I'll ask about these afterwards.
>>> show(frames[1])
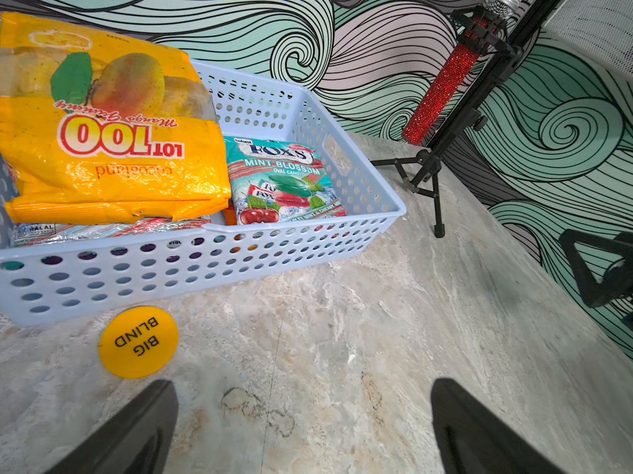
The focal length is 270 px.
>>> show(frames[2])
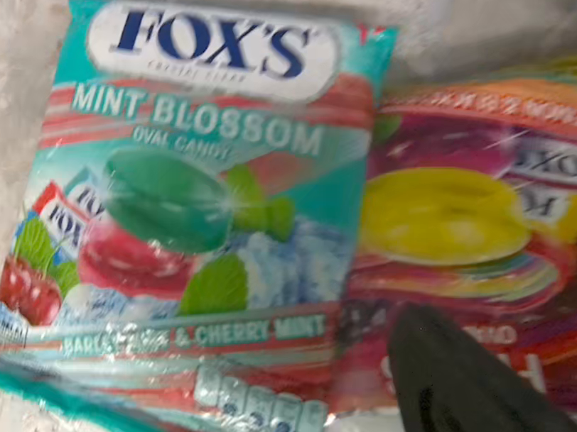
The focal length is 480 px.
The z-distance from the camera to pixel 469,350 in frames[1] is 33.7 cm.
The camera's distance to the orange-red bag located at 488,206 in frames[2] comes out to 19.3 cm.
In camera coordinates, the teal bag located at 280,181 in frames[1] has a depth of 30.1 cm.
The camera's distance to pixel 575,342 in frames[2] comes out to 18.7 cm.
